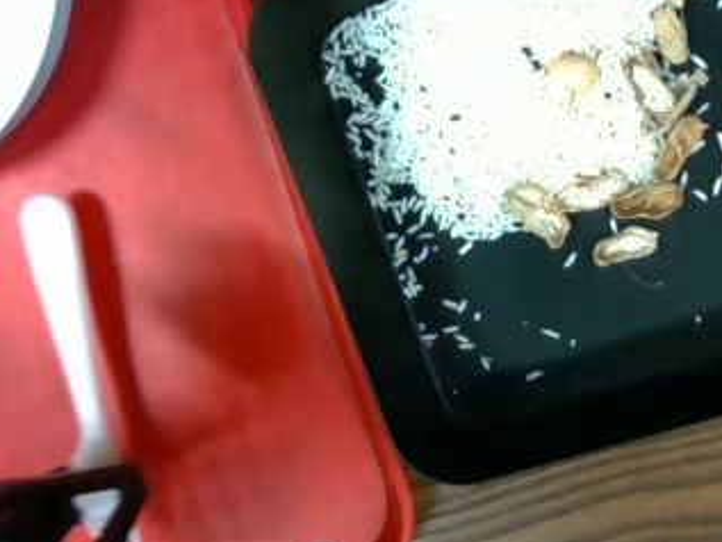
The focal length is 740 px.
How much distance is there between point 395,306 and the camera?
0.294 m

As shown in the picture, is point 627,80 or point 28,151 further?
point 28,151

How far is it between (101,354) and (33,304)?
38 mm

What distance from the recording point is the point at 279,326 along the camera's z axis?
317 mm

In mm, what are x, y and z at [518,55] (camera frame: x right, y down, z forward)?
(57, -78, 266)

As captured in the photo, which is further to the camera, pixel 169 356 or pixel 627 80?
pixel 169 356

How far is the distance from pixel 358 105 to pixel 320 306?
81 mm

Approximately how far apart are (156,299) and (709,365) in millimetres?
229

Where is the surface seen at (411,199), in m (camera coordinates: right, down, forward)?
(0.020, -0.028, 0.289)

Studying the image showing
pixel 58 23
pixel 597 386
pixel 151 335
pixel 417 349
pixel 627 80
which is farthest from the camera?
pixel 151 335

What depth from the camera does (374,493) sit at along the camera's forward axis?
31.2 cm

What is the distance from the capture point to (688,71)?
0.810ft

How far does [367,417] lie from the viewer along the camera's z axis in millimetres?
308

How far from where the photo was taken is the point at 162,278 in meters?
0.332

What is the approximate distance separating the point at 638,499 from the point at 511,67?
0.174 metres

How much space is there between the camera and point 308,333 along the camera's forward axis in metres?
0.313

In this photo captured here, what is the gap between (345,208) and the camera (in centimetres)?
28.7

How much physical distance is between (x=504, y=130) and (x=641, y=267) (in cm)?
7.2

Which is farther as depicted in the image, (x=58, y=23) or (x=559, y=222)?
(x=58, y=23)

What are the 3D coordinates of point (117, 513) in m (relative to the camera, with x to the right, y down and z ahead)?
(-0.094, 0.096, 0.307)

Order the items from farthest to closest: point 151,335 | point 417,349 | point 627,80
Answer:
1. point 151,335
2. point 417,349
3. point 627,80

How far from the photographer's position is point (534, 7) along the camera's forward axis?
261 mm

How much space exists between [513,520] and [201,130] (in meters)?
0.203
